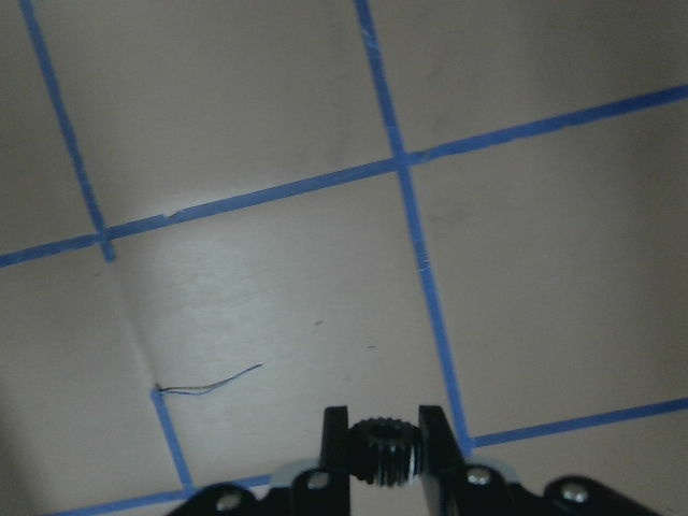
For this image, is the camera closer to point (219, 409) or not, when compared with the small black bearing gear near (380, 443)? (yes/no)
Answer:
no
